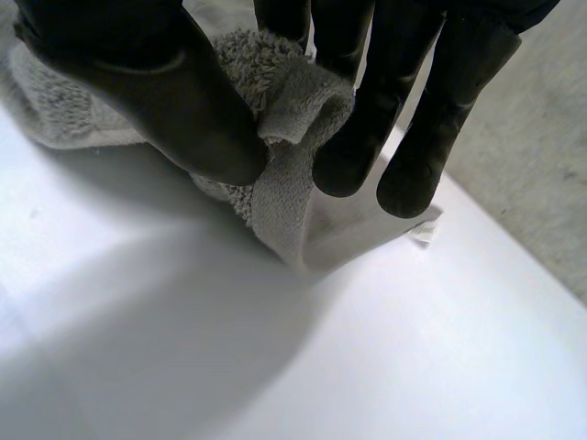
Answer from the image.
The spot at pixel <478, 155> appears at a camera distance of 54.3 centimetres.
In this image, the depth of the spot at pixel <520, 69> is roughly 48.7 centimetres.
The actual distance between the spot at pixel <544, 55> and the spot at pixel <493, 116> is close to 9.2 centimetres.
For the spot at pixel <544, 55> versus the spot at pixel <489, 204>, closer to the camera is the spot at pixel <544, 55>.
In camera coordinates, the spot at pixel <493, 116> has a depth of 51.9 centimetres.
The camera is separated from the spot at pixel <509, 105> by 50.5 centimetres.
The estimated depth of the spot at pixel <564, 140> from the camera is 48.0 centimetres.
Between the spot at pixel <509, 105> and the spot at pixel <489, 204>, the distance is 14.6 centimetres.
